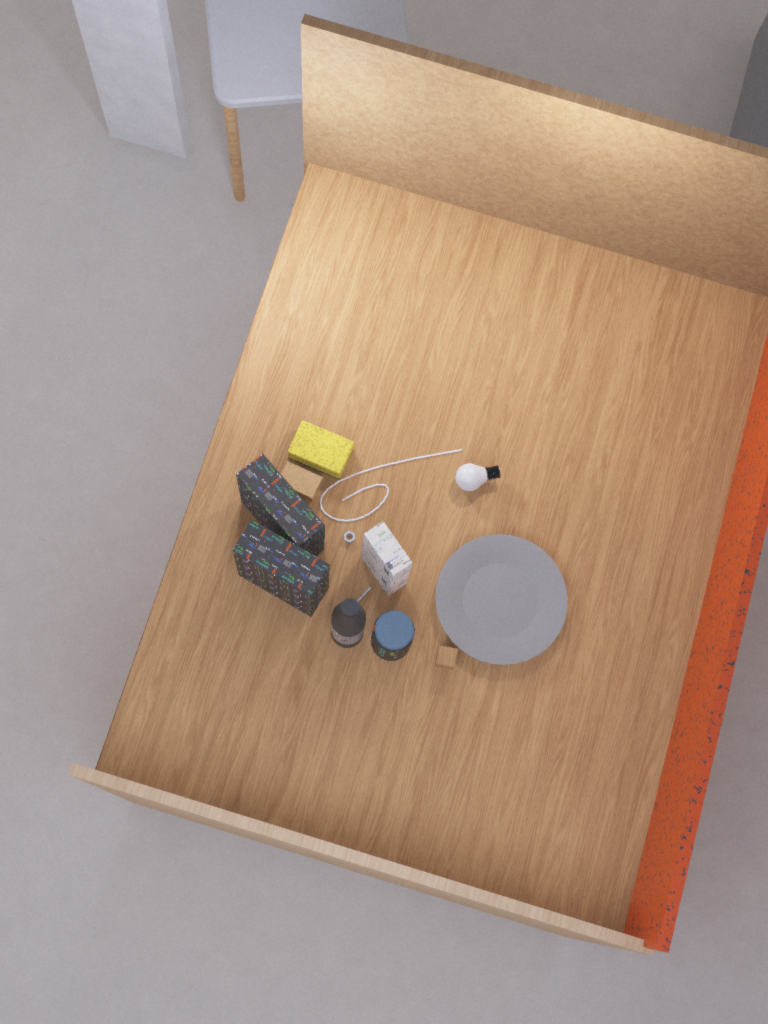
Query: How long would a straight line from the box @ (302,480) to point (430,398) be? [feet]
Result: Just about 1.0 ft.
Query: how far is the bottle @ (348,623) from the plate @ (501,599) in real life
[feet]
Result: About 1.1 ft apart.
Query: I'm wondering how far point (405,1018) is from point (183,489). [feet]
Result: Close to 4.2 ft.
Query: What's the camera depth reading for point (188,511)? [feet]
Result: It's 8.3 ft away.
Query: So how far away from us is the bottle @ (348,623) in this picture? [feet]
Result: I'd say 7.6 ft.
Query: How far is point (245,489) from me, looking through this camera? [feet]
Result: The camera is 7.9 ft from point (245,489).
